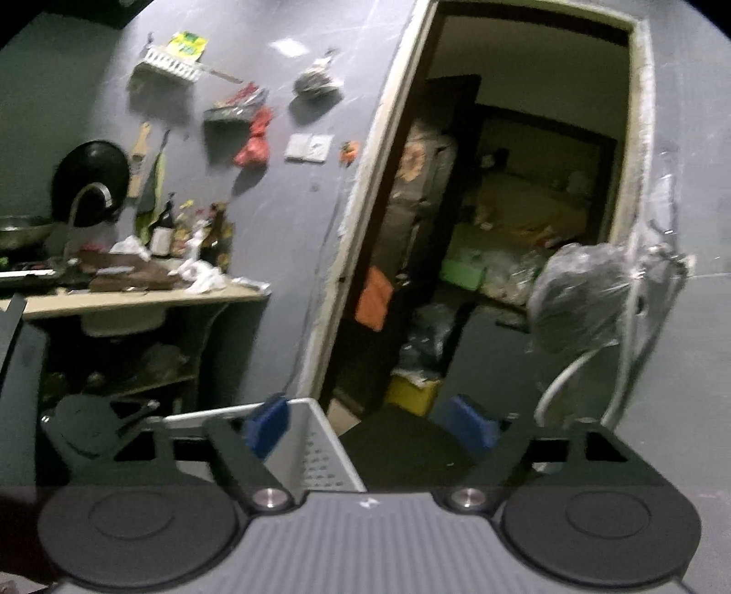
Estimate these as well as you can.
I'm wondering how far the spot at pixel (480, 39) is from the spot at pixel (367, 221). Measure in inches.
It's about 62 in.
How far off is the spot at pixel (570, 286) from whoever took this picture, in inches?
About 22 in.
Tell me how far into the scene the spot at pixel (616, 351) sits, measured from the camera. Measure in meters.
0.59 m or so.
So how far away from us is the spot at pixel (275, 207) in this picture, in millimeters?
The camera is 1116 mm from the spot at pixel (275, 207).
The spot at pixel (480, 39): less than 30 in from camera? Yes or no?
No
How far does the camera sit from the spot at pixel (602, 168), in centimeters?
Its depth is about 153 cm.
